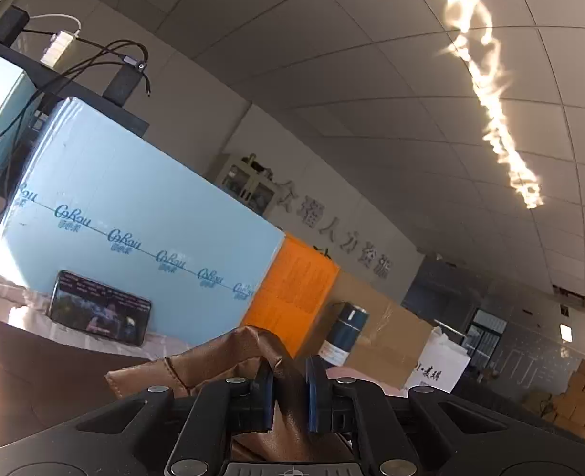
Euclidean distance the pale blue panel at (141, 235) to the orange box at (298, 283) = 0.393 m
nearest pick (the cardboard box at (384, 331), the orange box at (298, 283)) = the orange box
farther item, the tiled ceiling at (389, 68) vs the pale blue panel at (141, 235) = the tiled ceiling
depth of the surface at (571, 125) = 1.728 m
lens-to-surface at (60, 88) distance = 0.396 m
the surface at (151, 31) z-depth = 3.376 m
